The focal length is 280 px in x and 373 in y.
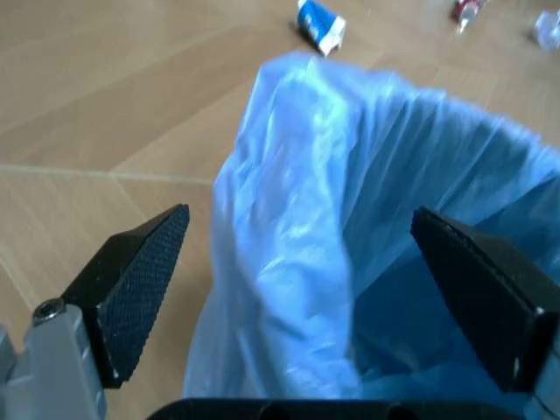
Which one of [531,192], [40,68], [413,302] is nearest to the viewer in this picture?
[531,192]

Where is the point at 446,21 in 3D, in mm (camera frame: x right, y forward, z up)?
(602, 1002, 509)

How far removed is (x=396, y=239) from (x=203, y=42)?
530 mm

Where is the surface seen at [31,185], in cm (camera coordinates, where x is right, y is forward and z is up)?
(-32.2, 36.7, 2.6)

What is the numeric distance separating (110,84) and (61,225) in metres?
0.221

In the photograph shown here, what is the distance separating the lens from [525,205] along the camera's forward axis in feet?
0.647

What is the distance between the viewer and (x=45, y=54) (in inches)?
19.02

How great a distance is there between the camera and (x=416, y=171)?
213 mm

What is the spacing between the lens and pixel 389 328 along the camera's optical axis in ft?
0.906

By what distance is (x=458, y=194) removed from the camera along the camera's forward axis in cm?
21.3

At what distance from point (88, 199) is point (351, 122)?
361 millimetres

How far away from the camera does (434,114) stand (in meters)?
0.194

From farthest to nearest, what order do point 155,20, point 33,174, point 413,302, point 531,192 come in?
point 155,20
point 33,174
point 413,302
point 531,192

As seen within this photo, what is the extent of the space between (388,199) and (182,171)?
12.30 inches

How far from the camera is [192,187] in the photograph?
1.382 feet

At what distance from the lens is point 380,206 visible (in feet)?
0.754

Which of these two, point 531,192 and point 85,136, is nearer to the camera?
point 531,192

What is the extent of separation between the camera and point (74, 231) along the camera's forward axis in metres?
0.351

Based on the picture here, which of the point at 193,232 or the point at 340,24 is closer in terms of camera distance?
the point at 193,232

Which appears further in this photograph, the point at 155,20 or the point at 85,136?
the point at 155,20

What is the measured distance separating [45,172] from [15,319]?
0.156 meters

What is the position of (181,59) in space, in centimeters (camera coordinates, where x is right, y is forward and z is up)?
(-19.0, 55.9, 22.7)
